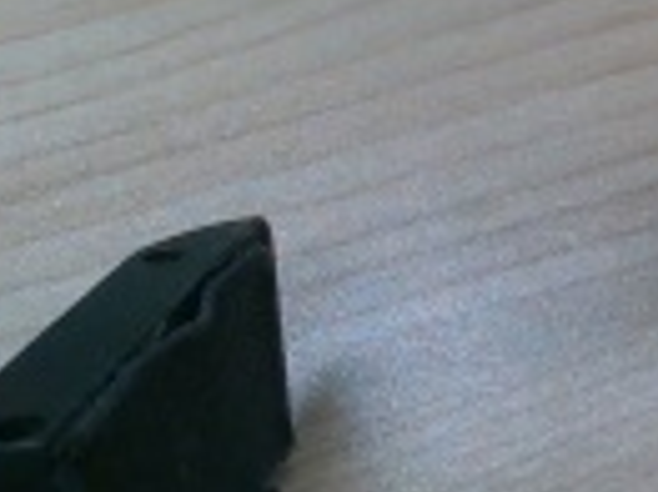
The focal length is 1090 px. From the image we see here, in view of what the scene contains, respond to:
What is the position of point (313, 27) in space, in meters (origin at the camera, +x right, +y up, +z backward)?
(-0.001, 0.026, -0.131)

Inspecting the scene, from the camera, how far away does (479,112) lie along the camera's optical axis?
121mm

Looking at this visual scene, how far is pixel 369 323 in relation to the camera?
0.367ft

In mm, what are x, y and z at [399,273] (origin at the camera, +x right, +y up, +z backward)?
(8, -3, -114)

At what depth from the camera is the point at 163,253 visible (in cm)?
8.7

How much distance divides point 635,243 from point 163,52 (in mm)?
59

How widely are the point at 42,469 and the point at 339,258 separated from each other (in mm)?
55

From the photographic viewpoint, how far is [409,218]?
11.6 cm

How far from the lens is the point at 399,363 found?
109 millimetres

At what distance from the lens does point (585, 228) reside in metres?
0.112

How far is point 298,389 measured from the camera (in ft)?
0.363

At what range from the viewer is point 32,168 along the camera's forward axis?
12.9cm

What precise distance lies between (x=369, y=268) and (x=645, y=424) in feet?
0.107

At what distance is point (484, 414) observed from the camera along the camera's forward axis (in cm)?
10.5

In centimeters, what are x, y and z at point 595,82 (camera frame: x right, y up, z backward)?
(3.0, 1.8, -12.0)
